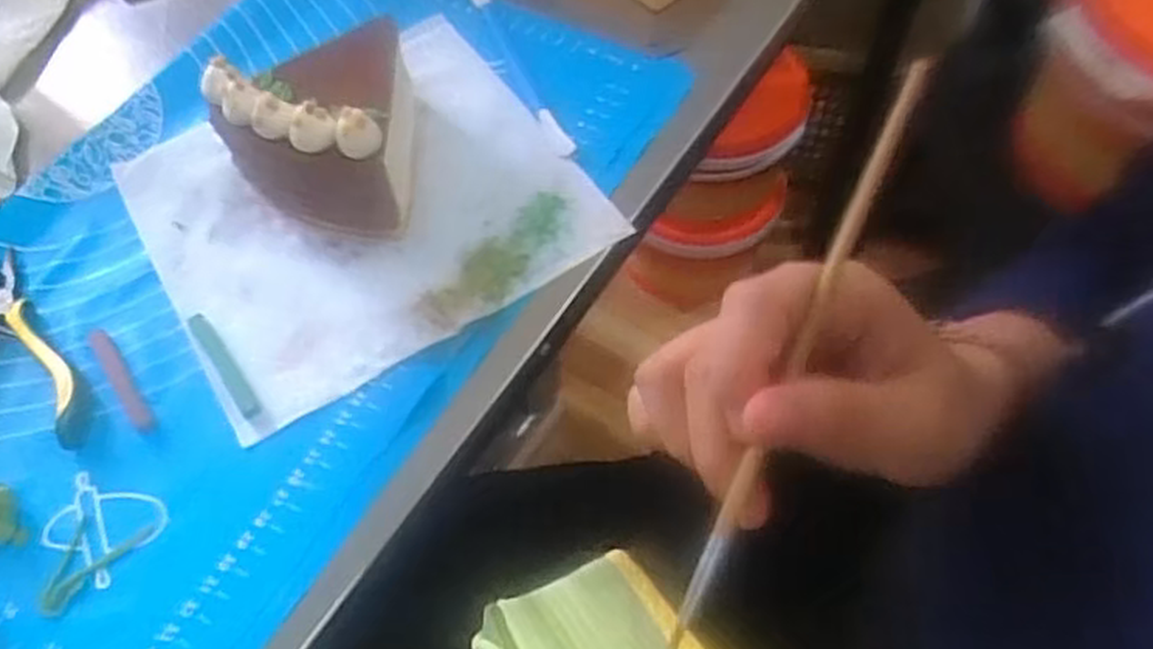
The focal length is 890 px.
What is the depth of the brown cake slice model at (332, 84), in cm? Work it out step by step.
Edges: (377, 18), (375, 238)
Real size ~ 10.1 cm
Apparent size = sqrt((377 - 375)**2 + (238 - 18)**2) = 220 px
Depth = focal length * real size / apparent size = 890 * 10.1 / 220 = 40.9 cm
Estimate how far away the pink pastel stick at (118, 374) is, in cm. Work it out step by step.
Edges: (94, 329), (148, 432)
Real size ~ 5.0 cm
Apparent size = sqrt((148 - 94)**2 + (432 - 329)**2) = 116 px
Depth = focal length * real size / apparent size = 890 * 5.0 / 116 = 38.4 cm
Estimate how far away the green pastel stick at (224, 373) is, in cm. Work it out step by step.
Edges: (194, 315), (256, 418)
Real size ~ 5.1 cm
Apparent size = sqrt((256 - 194)**2 + (418 - 315)**2) = 120 px
Depth = focal length * real size / apparent size = 890 * 5.1 / 120 = 37.8 cm
